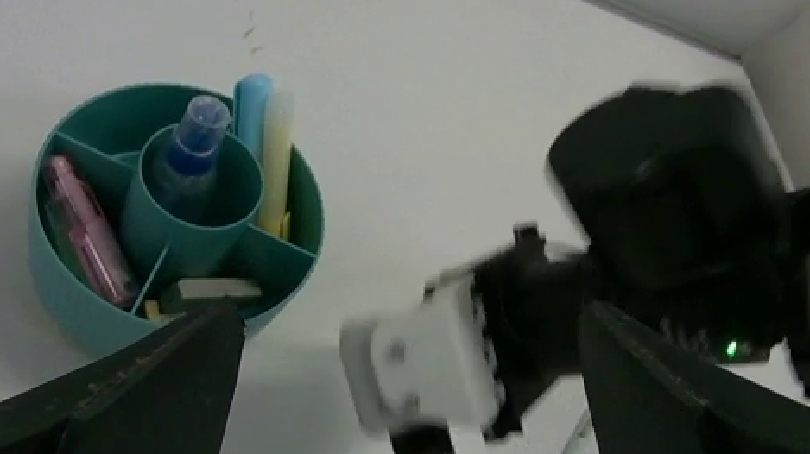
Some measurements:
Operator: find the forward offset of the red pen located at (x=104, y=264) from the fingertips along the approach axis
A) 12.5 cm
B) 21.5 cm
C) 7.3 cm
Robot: A
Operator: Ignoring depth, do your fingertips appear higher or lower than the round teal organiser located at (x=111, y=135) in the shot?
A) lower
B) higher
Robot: A
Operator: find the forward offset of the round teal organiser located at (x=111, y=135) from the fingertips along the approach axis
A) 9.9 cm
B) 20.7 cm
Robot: B
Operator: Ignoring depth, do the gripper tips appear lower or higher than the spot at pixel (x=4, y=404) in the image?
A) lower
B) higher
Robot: B
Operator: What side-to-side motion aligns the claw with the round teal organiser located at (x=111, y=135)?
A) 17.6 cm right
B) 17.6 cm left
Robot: B
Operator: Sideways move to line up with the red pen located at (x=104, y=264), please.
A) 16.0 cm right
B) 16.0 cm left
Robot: B
